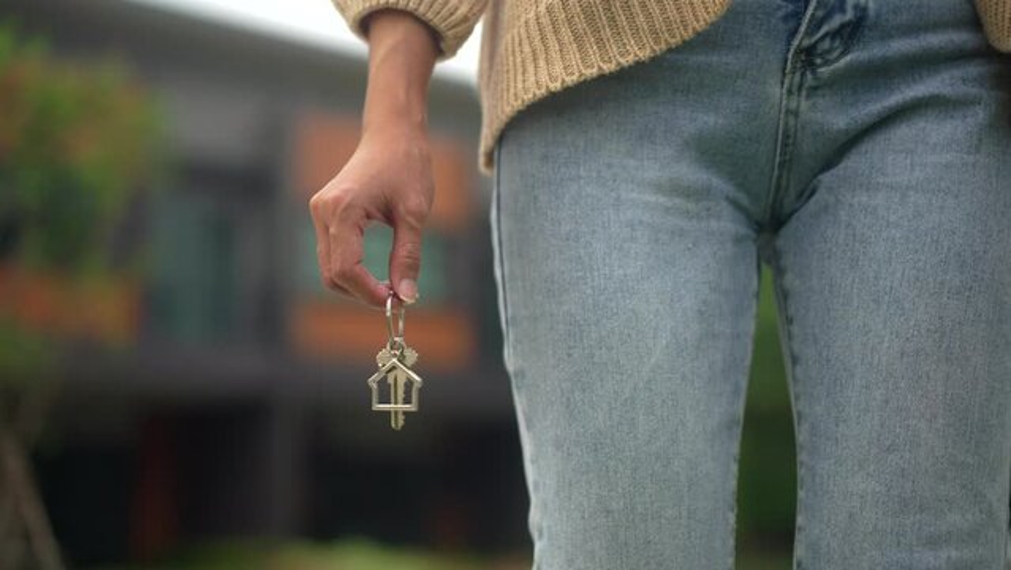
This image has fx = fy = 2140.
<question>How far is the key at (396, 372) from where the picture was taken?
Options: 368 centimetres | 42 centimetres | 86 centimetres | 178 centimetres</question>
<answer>86 centimetres</answer>
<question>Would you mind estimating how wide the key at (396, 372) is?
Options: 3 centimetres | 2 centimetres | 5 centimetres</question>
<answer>2 centimetres</answer>
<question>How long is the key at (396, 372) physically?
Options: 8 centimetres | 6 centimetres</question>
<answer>6 centimetres</answer>
